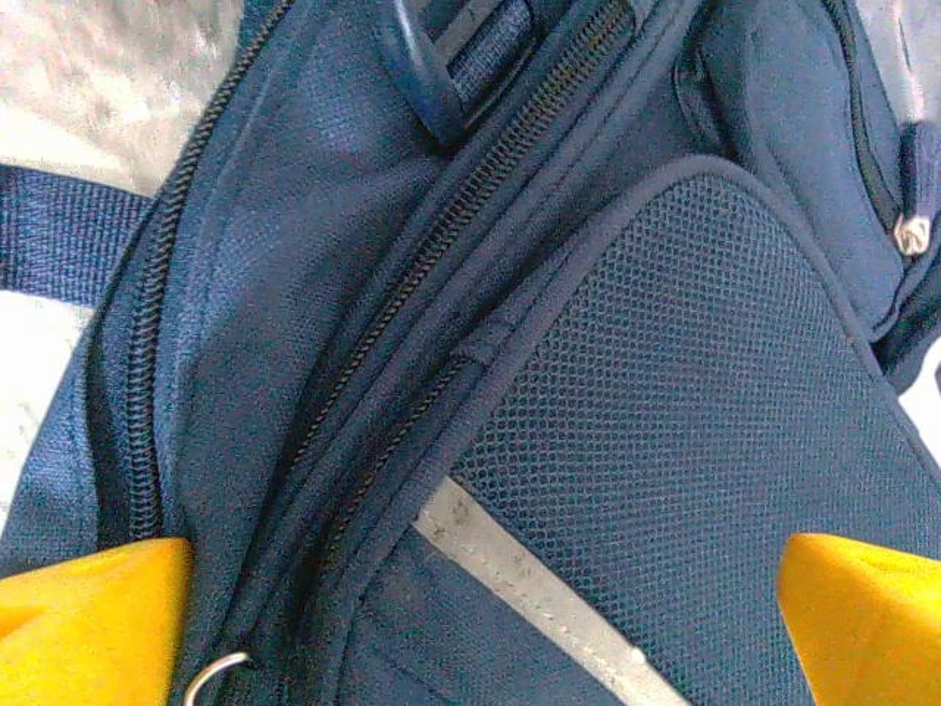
Q: Test item: indicate whether the dark strap at (66, 227) is located left or right of the gripper.
A: Left.
Q: After a 9 cm push forward along its pointing axis, is the end effector still shy of the dark strap at (66, 227)?
A: Nope.
Q: up or down, end-effector frame, gripper line to the dark strap at (66, 227), how far
(Unit: centimeters)
A: Up by 4.7 cm.
